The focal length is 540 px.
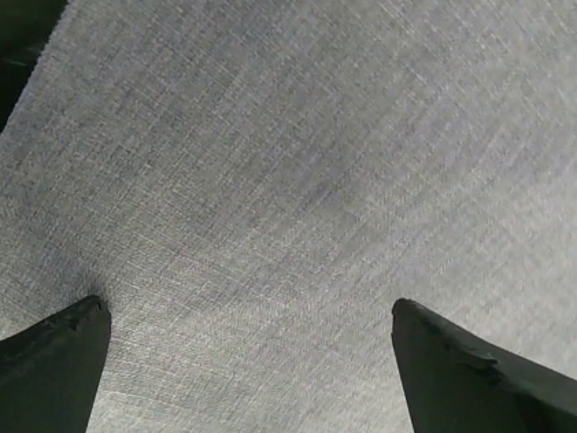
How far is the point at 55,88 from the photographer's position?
0.382 feet

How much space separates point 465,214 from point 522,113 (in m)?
0.036

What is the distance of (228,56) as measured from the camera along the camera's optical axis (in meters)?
0.127

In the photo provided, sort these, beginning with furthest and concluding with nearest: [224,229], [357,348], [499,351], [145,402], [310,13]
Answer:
[357,348], [145,402], [224,229], [310,13], [499,351]

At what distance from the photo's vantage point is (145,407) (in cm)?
17.3

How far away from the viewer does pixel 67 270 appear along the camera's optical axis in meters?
0.139

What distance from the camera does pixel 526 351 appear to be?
23.7cm

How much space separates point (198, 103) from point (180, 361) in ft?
0.276

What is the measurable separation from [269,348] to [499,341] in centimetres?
10.6

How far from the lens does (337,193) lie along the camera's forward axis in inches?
6.24

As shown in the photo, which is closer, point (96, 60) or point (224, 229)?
point (96, 60)

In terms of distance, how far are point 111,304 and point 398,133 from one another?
9.5 centimetres

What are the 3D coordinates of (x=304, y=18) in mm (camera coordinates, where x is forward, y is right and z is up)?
(130, 4, 47)

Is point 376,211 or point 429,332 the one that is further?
point 376,211

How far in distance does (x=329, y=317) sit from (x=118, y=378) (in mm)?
72

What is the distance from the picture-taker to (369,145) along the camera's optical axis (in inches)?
6.07

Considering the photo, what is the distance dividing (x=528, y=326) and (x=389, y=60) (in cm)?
14.2

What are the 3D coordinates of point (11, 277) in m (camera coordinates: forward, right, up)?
(0.134, -0.072, -0.016)

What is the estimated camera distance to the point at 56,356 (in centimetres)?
10.9

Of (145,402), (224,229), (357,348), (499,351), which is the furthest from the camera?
(357,348)

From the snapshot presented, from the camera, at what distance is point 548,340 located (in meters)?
0.238

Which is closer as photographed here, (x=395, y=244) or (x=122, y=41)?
(x=122, y=41)

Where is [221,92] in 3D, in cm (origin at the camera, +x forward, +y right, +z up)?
(13.1, -1.6, 3.0)
